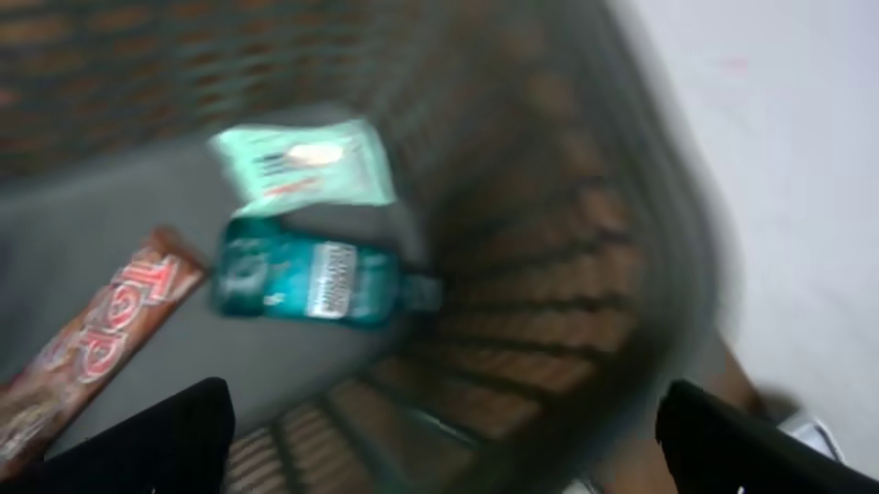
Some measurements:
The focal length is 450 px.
Looking at the image, is the mint-green packet seen at [306, 162] situated on the gripper's left or right?
Answer:
left
Would you say the teal pack seen at [308, 275] is less than 20 inches from the gripper's fingertips? Yes or no?
Answer:
Yes
how far left-right is the red bar seen at [96, 336] relative to the hand
Give it in inches. Number only. Positive means left.
Answer:
+9.1
How much farther forward along the approach axis is the red bar seen at [96, 336] than the fingertips in inches? Number only.
Answer:
6.6
